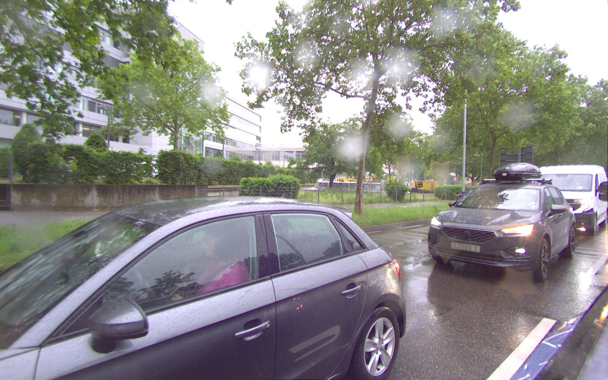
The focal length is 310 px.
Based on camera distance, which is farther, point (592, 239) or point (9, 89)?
point (592, 239)

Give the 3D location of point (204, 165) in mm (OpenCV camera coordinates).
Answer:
(-6243, -1338, 20544)

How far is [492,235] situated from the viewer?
5.18 m

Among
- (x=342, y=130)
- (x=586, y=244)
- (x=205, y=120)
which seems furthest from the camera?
(x=342, y=130)

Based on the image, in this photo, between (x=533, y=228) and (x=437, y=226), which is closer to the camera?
(x=533, y=228)

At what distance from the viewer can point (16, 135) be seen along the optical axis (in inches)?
557

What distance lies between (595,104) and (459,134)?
2403cm

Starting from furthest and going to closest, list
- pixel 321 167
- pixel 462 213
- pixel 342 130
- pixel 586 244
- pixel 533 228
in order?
pixel 342 130 → pixel 321 167 → pixel 586 244 → pixel 462 213 → pixel 533 228

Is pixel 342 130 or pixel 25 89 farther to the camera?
pixel 342 130

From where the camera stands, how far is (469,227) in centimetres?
530

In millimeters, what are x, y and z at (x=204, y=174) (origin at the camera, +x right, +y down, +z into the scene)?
(-6300, -757, 20648)

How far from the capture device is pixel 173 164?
1762cm

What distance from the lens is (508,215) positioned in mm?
5391

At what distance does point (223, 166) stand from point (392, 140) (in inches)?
502

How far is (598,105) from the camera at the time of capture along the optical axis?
34701 millimetres

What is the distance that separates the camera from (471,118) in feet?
76.2

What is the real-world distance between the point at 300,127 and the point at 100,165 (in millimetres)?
9924

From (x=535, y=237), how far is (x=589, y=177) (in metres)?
10.1

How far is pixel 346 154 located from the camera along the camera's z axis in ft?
107

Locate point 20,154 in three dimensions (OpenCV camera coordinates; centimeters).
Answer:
(-1255, -137, 1411)

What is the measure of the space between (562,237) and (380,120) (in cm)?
1164

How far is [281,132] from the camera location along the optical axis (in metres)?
14.4

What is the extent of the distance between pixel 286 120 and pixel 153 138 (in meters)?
45.0
